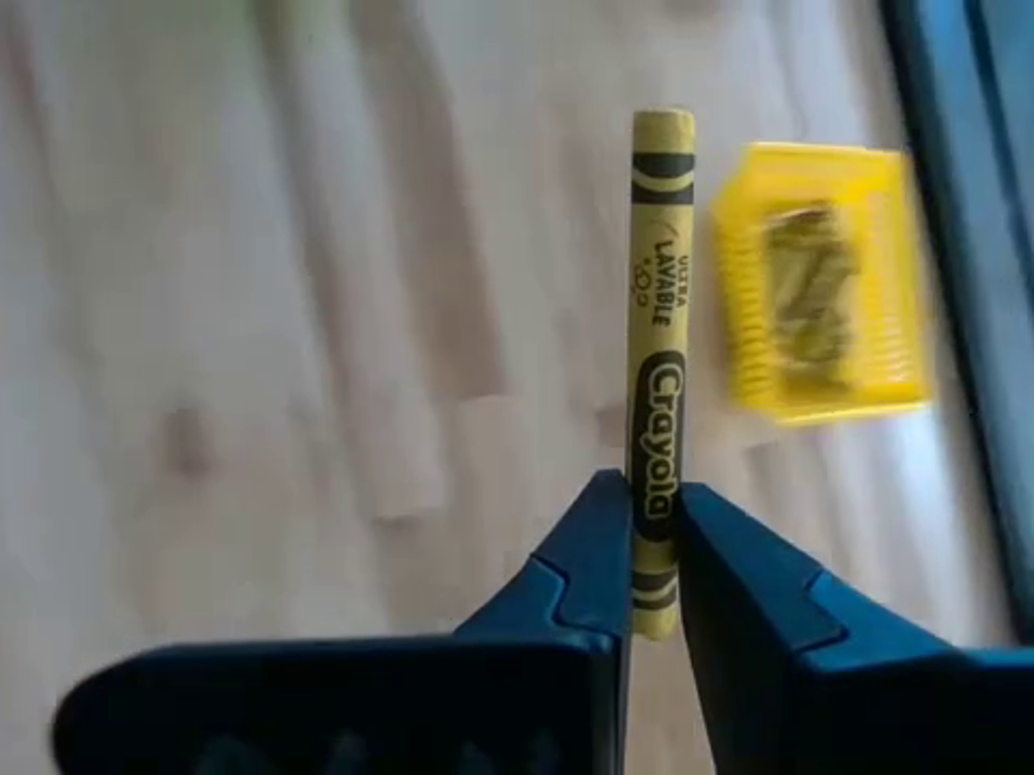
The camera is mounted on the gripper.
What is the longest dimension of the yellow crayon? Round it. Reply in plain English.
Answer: I'd guess 3 in.
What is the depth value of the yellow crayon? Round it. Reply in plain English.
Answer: Depth: 3 in.
